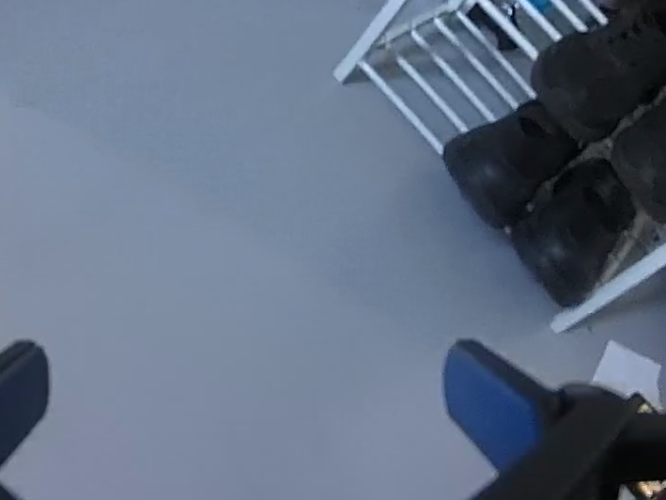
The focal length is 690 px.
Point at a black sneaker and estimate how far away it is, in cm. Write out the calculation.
Pixel: (498, 165)
Opposite edges: (478, 126), (537, 189)
Size in the image = √((537 − 478)² + (189 − 126)²) = 86 px
Physical size ≈ 9.5 cm
Depth = focal length × physical size ÷ size in the image = 690 × 9.5 ÷ 86 = 76.2 cm
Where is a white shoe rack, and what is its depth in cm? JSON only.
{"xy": [425, 51], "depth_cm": 89.6}
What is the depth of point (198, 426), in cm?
55.8
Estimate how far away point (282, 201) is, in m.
0.714
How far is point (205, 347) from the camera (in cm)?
59.8
